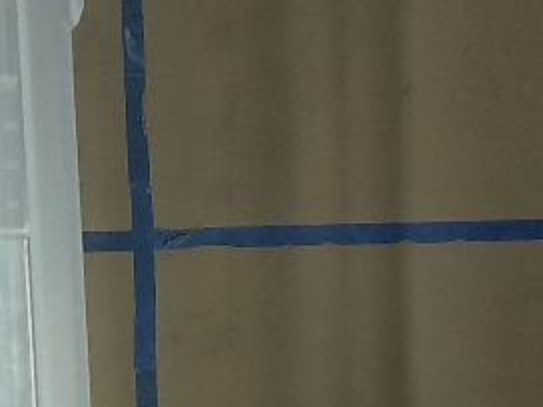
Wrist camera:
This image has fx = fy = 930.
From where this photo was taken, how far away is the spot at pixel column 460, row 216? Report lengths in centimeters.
The depth is 43.4 centimeters.
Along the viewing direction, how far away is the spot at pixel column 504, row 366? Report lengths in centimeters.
I'd estimate 43.9 centimeters.
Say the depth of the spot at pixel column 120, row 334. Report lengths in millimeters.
That's 433 millimeters.
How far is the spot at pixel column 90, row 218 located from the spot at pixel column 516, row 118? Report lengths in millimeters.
~201 millimeters
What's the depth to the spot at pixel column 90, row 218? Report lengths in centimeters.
Roughly 42.9 centimeters from the viewpoint.
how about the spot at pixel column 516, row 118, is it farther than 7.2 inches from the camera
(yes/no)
yes
